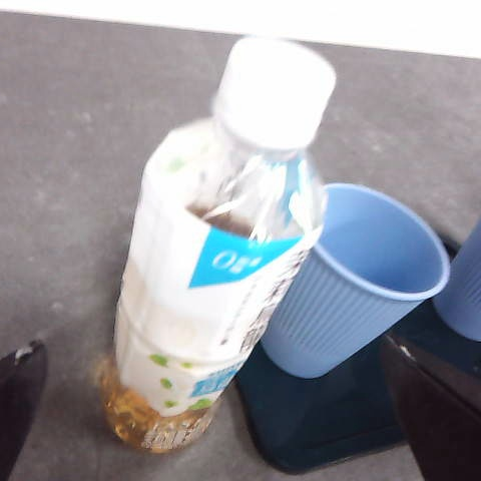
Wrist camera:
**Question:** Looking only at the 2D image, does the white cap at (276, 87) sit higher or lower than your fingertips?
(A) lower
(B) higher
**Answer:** (B) higher

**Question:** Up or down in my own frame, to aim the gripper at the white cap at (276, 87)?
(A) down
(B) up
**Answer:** (B) up

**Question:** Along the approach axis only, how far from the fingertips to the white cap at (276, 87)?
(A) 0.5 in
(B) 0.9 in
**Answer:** (B) 0.9 in

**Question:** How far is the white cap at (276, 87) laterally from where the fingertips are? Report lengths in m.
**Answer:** Right: 0.015 m

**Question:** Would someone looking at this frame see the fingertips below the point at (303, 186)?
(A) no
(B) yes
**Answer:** (B) yes

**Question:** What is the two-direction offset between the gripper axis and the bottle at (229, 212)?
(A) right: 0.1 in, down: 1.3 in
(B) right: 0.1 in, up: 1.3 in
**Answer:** (B) right: 0.1 in, up: 1.3 in

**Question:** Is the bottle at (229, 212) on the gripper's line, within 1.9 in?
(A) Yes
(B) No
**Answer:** (A) Yes

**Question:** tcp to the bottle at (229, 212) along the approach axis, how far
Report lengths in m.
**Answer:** 0.023 m

